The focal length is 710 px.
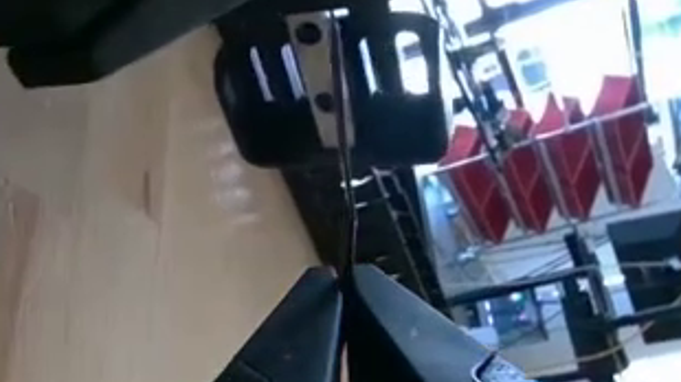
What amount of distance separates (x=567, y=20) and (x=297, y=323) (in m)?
3.73

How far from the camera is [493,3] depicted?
3.44 m

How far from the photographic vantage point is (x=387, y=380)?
79 mm

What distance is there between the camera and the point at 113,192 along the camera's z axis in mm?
235

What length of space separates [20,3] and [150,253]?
0.18 meters

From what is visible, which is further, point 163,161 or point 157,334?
point 163,161

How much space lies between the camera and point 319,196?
1.257 ft

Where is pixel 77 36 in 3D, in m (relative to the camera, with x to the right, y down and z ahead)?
(-0.027, -0.016, 0.072)

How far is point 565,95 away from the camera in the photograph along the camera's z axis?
3718mm

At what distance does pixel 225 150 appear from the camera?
0.33 meters

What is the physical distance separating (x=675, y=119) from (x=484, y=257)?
1.25 metres

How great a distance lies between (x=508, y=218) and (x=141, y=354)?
372.2 cm

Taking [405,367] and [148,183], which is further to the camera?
[148,183]

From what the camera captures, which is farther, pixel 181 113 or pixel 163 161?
pixel 181 113

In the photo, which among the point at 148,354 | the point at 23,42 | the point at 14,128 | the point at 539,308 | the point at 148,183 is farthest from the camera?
the point at 539,308

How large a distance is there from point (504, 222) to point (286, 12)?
3.78 meters

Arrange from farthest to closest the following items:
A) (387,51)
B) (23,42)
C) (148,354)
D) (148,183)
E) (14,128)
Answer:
(148,183) > (148,354) > (14,128) > (387,51) > (23,42)

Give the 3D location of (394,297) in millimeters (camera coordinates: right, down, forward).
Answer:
(7, 14, 92)

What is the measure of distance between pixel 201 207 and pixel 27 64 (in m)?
0.22

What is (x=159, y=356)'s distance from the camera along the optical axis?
232 millimetres

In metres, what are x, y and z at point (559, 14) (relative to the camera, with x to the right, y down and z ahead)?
(1.048, -0.856, 3.530)

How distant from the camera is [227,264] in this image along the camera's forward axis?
0.30 m

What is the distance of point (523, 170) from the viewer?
375.3cm
